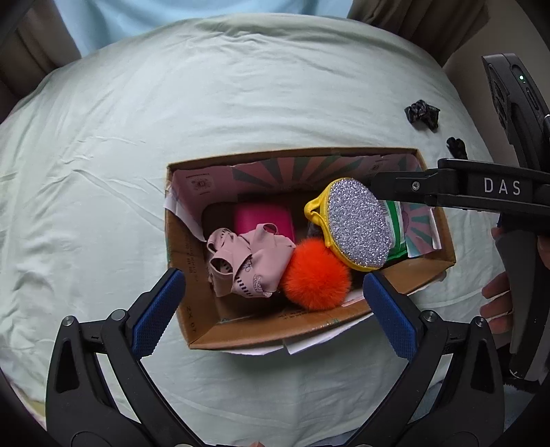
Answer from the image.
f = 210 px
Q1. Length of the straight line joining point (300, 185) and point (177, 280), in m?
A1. 0.200 metres

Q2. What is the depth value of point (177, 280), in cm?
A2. 10.3 centimetres

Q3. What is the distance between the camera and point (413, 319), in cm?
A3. 6.5 centimetres

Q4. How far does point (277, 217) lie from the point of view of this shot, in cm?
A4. 24.1 centimetres

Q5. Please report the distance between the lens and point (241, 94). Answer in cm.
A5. 35.8 centimetres

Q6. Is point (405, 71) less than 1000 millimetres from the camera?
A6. yes

